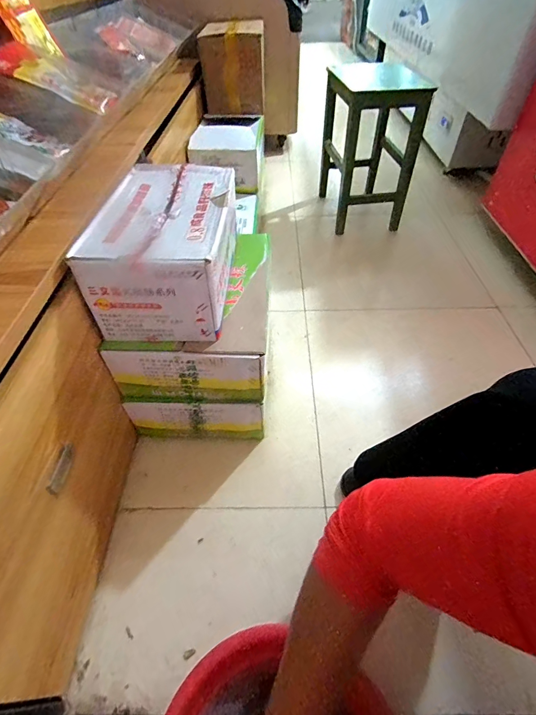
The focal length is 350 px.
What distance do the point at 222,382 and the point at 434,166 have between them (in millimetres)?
1634

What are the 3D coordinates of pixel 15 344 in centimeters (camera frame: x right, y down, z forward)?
(-30.8, -1.6, 43.2)

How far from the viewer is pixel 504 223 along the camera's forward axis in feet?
3.908

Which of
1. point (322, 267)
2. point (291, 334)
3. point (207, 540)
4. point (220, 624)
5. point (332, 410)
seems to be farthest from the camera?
point (322, 267)

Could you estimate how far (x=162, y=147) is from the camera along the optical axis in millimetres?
1012

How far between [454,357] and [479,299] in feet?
0.984

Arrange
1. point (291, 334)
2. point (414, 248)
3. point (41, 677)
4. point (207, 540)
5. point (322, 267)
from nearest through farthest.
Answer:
point (41, 677)
point (207, 540)
point (291, 334)
point (414, 248)
point (322, 267)

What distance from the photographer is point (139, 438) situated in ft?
2.582

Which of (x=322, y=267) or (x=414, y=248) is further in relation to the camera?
(x=322, y=267)

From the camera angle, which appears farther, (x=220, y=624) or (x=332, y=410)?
(x=332, y=410)

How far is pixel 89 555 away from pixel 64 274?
470mm

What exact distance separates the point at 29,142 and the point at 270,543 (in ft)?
2.694

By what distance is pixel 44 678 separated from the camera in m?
0.499

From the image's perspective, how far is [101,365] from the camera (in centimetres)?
65.0

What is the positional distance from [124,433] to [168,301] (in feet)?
1.110

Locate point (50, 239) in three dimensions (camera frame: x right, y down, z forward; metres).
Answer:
(-0.347, -0.189, 0.565)

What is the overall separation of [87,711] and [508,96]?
185.2 centimetres

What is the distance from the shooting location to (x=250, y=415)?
73.4 centimetres

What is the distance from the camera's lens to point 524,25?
3.449ft

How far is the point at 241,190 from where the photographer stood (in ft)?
4.143

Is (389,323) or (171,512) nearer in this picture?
(171,512)

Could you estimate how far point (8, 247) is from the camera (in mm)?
537

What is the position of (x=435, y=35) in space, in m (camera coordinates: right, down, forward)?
(0.799, -1.540, 1.695)
